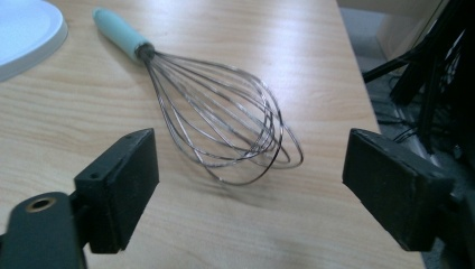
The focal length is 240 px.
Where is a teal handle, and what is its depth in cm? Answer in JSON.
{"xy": [112, 25], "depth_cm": 23.6}
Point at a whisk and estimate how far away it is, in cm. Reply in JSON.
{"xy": [226, 126], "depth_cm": 17.8}
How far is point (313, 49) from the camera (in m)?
0.27
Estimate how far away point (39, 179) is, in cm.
14.0
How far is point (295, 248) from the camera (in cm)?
12.3
